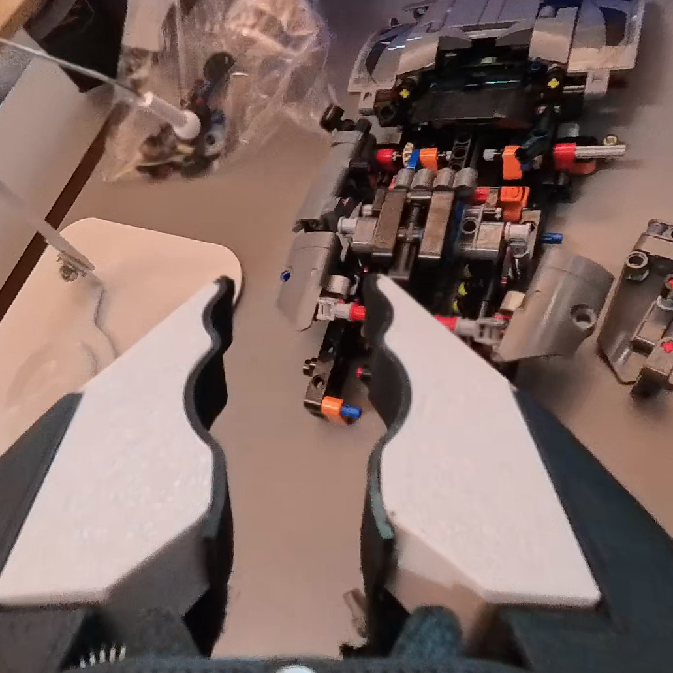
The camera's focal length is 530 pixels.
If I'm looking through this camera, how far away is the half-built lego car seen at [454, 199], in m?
I'd say 0.192 metres.
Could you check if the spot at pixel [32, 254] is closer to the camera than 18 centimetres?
no
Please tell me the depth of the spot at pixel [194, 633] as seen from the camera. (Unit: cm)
Around 21.5 centimetres.
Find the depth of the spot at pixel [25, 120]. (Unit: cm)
It's 44.1 centimetres away.
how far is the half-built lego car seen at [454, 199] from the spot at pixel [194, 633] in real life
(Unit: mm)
Just about 202 millimetres.
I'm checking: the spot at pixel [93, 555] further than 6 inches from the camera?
no
